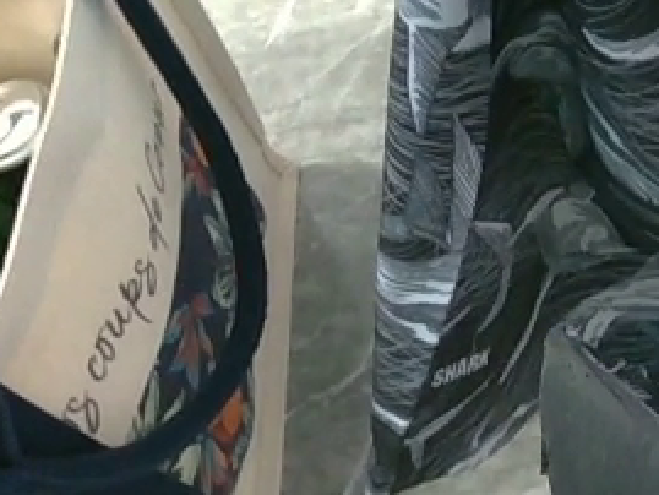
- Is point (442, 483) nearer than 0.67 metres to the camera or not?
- yep
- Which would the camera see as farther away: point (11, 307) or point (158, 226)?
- point (158, 226)
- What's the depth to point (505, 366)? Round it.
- 0.37 metres
